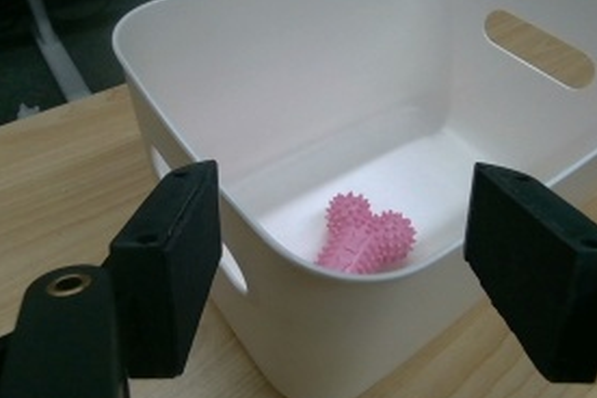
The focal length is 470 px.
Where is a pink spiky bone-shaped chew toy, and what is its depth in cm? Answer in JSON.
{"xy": [370, 239], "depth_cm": 28.2}
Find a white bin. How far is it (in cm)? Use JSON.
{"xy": [323, 74], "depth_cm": 33.1}
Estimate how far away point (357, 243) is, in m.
0.28
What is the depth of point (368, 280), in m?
0.13
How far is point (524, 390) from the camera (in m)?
0.26
